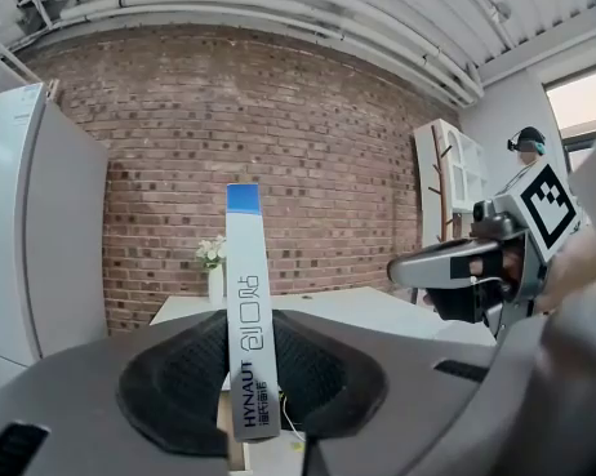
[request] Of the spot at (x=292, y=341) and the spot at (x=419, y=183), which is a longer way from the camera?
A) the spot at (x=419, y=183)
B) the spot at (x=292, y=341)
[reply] A
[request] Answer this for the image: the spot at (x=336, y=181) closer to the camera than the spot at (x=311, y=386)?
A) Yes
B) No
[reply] B
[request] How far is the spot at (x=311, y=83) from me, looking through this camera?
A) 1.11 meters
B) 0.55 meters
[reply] A
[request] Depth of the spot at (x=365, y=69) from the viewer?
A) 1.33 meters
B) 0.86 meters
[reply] A
